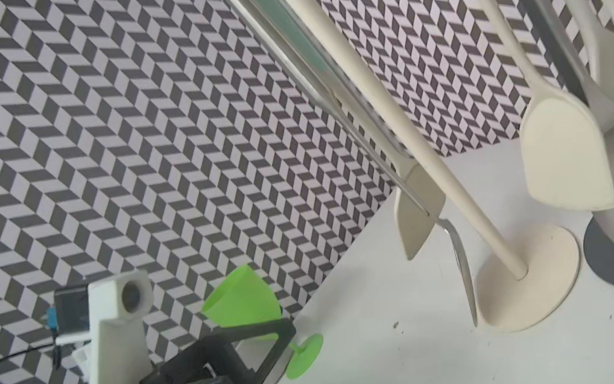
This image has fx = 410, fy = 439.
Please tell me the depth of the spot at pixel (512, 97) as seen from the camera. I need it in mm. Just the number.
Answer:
585
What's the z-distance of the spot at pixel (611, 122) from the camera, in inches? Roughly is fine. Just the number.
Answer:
10
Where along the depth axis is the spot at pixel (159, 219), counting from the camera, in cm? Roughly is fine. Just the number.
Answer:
81
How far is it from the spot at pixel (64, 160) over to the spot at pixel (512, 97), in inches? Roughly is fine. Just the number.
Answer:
28
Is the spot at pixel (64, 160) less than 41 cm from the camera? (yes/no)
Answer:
no
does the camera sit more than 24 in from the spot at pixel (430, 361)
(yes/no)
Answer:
no
